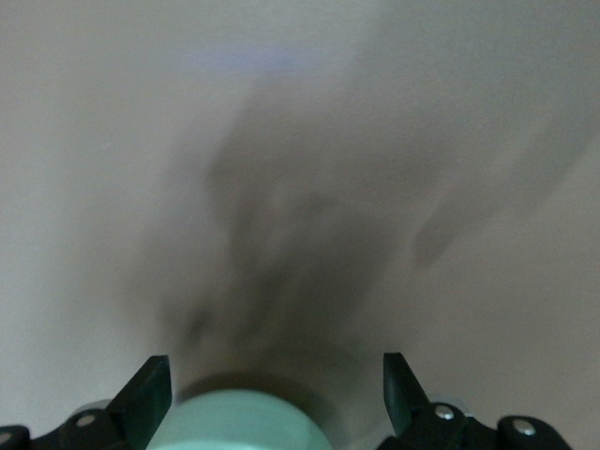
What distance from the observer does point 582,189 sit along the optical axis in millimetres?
175

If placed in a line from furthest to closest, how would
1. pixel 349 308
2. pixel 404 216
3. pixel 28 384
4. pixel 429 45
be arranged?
pixel 28 384 > pixel 349 308 > pixel 404 216 > pixel 429 45

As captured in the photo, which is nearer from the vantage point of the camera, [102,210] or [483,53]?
[483,53]

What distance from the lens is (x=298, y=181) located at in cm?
17.5

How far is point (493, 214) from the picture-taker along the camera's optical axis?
0.590 feet

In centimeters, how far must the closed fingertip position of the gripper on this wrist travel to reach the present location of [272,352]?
5.4

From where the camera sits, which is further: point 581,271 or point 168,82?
point 581,271

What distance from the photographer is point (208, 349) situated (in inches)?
8.47

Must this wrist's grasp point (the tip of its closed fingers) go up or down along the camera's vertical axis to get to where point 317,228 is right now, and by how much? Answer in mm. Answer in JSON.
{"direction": "up", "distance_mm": 59}

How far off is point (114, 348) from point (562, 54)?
275 mm

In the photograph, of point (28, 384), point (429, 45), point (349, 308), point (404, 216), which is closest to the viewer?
point (429, 45)

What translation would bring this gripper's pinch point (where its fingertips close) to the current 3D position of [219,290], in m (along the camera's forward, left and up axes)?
(0.035, 0.034, 0.025)

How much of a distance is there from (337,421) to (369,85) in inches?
8.14

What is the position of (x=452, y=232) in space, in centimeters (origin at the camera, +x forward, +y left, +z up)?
(18.4, -7.6, -0.3)

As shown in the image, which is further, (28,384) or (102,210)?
(28,384)

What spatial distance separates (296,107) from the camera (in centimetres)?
16.2

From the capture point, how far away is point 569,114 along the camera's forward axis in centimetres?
16.2

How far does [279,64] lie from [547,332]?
0.21 metres

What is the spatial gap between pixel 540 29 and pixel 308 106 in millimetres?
100

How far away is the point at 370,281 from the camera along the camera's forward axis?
0.641 ft

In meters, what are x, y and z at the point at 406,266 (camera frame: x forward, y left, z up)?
(0.192, -0.055, -0.021)

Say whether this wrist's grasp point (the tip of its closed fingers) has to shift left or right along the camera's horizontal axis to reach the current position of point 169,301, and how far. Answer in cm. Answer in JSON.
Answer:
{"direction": "left", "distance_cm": 6.4}

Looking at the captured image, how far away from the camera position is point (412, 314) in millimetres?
203

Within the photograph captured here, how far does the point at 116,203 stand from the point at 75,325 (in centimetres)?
8.6

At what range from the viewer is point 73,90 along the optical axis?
0.16 meters

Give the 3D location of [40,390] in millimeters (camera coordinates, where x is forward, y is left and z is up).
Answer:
(234, 170, -107)

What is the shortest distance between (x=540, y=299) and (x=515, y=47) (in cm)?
13.3
